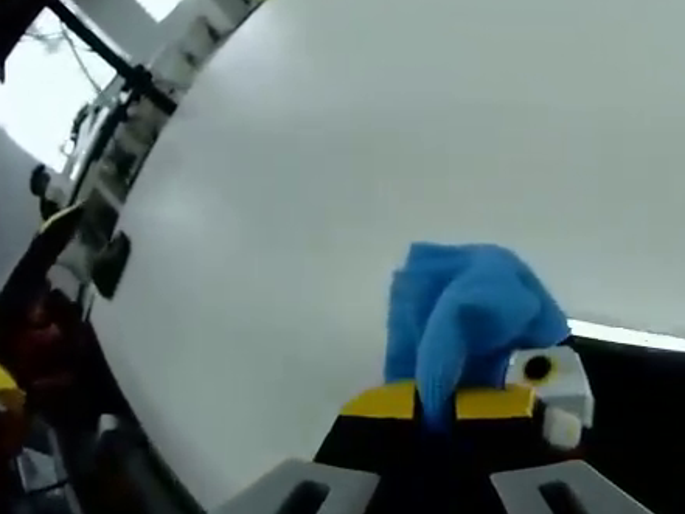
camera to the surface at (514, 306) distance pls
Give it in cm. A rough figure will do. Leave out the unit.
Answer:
9
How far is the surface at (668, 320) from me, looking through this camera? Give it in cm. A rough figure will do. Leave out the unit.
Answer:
8
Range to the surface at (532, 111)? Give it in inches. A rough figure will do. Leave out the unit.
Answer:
6
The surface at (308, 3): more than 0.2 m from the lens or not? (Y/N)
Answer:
Y
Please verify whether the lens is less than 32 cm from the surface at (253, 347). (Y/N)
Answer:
Y
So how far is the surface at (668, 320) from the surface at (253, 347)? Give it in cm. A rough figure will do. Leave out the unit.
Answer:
22
